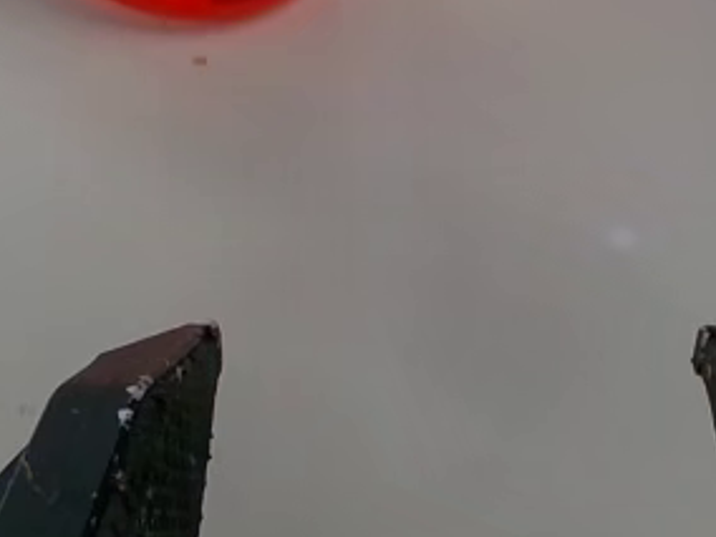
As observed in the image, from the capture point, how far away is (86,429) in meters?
0.074

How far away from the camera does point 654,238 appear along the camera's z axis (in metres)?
0.193

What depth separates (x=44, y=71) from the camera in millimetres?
192

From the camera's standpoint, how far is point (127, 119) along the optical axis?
7.43 inches

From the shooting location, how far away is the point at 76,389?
3.11 inches

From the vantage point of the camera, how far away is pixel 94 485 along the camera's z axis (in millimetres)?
69

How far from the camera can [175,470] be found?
0.281 feet

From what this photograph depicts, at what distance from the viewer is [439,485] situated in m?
0.146

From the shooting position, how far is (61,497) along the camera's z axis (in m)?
0.068
